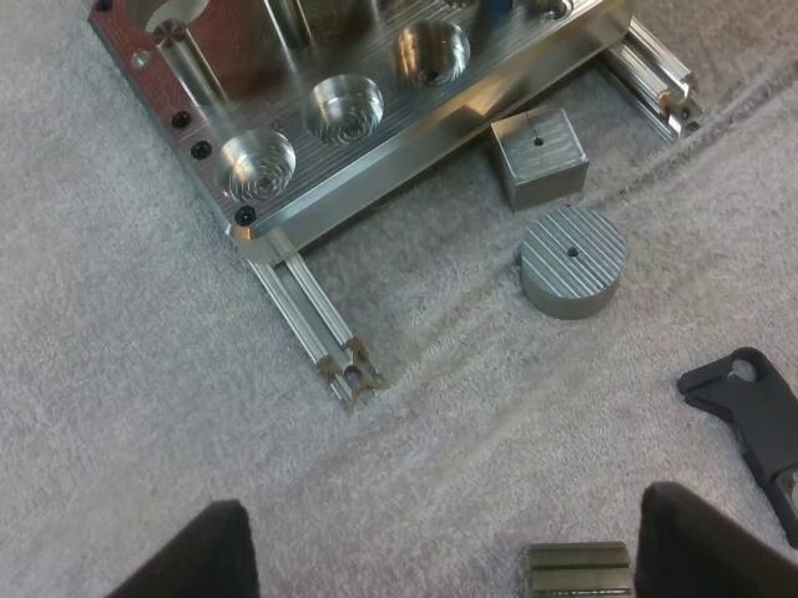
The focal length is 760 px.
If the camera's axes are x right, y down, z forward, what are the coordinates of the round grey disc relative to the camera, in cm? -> (7.7, -3.1, 37.1)
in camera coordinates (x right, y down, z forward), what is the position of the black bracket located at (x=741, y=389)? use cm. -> (15.1, 3.5, 35.4)
